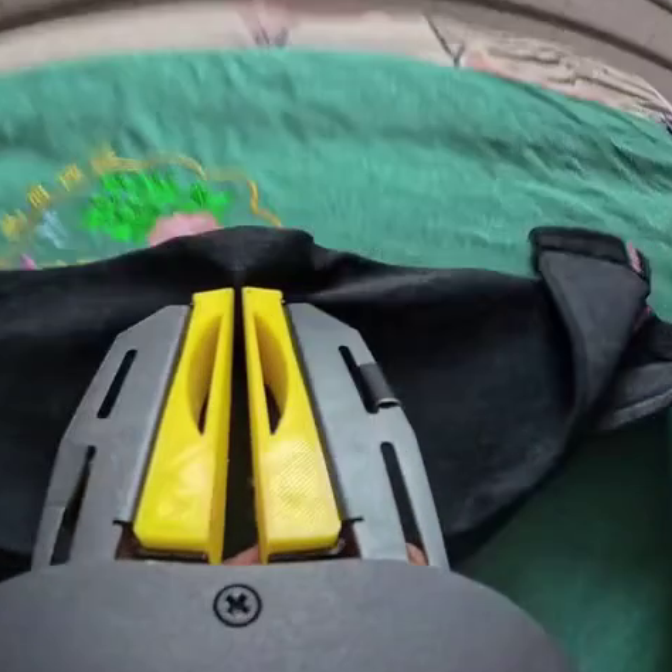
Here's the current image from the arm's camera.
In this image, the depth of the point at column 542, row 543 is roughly 12.0 inches.
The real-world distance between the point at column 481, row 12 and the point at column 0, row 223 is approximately 72.1 inches.
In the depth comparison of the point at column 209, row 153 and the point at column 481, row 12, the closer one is the point at column 209, row 153.
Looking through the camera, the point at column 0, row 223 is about 14.6 inches away.
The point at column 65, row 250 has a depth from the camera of 14.5 inches.
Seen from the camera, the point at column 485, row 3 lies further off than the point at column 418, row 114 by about 29.4 inches.
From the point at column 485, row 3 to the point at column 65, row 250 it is 72.4 inches.
